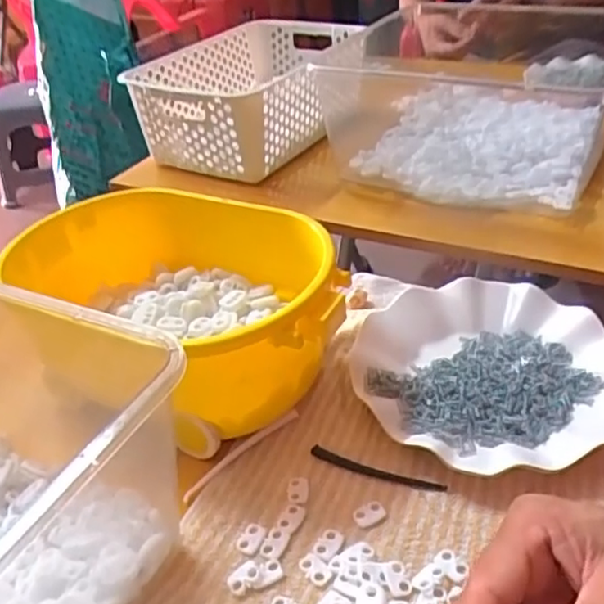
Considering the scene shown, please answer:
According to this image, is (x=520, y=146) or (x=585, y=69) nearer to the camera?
(x=520, y=146)

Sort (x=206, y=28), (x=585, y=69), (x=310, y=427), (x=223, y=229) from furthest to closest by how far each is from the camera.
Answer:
1. (x=206, y=28)
2. (x=585, y=69)
3. (x=223, y=229)
4. (x=310, y=427)

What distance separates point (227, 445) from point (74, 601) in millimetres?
135

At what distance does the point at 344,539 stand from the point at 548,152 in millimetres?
520

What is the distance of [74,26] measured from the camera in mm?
1264

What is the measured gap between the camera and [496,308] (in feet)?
1.66

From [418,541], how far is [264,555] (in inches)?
3.37

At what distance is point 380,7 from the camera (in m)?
2.00

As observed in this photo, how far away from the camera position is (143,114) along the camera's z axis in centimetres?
76.4

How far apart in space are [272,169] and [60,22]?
0.77 meters

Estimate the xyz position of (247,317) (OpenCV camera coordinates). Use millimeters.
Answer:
(-41, 12, 474)

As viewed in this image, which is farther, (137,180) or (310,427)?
(137,180)

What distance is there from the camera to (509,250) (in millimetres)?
600

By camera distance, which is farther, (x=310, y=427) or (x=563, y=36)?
(x=563, y=36)

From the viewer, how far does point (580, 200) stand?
65.8cm

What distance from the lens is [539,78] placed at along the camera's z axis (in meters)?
0.96

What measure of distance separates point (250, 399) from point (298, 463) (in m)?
0.06

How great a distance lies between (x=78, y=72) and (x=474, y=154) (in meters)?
0.92

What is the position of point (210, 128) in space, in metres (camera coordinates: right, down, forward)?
(-0.103, -0.196, 0.715)

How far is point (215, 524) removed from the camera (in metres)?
0.37

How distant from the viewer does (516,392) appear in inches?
16.44

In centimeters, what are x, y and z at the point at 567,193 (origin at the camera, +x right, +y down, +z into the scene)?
(26.8, -10.9, 63.9)

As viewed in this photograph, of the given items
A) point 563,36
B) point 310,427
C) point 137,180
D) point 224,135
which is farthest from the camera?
point 563,36
